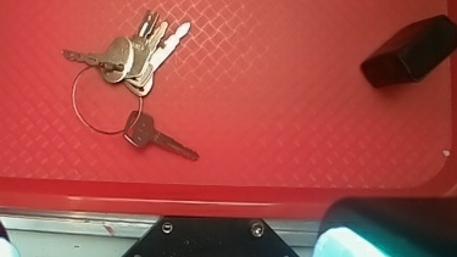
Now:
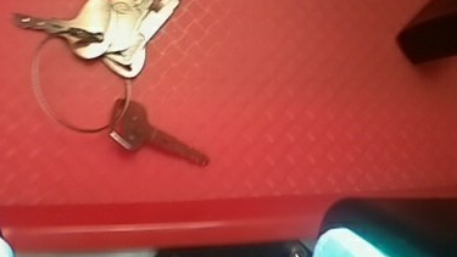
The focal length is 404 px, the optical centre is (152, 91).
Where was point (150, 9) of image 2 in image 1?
[158, 46]
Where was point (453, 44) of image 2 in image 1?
[397, 75]
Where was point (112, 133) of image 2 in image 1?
[125, 135]
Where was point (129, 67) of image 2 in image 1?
[142, 88]
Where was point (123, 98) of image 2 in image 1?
[137, 110]
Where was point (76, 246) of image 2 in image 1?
[100, 210]
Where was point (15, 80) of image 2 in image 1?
[64, 96]
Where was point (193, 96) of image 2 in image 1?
[188, 110]
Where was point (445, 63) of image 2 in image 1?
[405, 86]
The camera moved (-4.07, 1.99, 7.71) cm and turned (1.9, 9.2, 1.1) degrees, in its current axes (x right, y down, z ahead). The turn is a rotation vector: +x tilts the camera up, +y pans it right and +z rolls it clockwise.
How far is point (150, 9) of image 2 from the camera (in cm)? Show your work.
Match in image 1: (158, 46)
Lens distortion: small
With the camera's turn undone = (158, 46) rotated by (-1.9, -9.2, -1.1) degrees = (92, 60)
Disparity in x = 92 − 150 = -58 px
Pixels from centre = 92 − 152 = -60 px
Depth = (focal length × move right − pixels from centre × move ahead) ÷ disparity = (404 × (-4.07) − (-60) × 7.71) ÷ (-58) = (-1644.28 − (-462.6)) ÷ (-58) = -1181.68 ÷ (-58) = 20.4 cm
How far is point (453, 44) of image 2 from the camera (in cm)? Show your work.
Match in image 1: (397, 75)
Lens distortion: too large to triangulate
Depth by eye ≈ 19.9 cm
